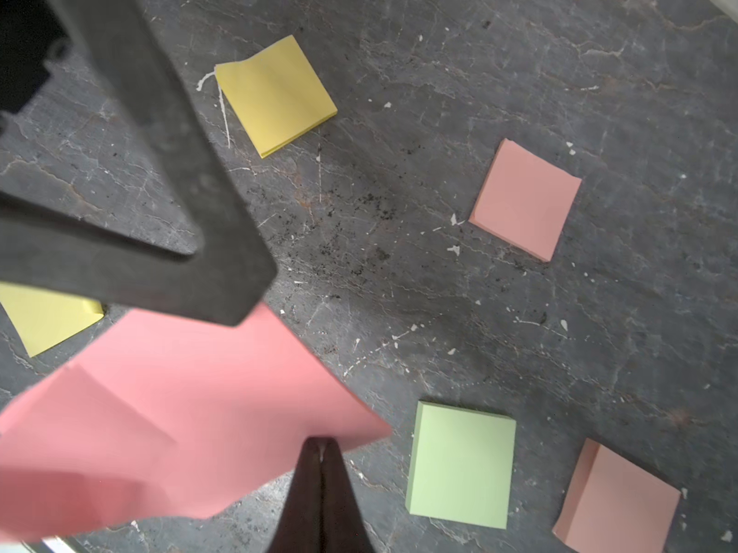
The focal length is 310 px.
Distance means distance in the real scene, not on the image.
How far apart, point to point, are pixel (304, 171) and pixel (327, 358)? about 5.8 in
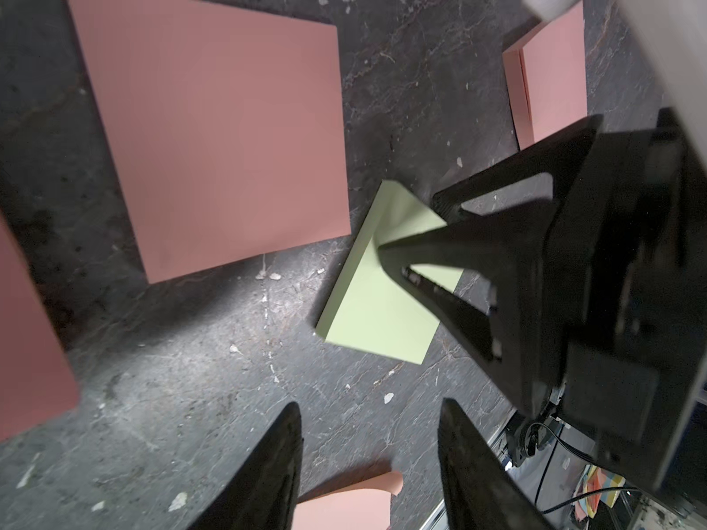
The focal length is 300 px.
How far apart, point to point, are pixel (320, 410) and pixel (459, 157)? about 6.0 in
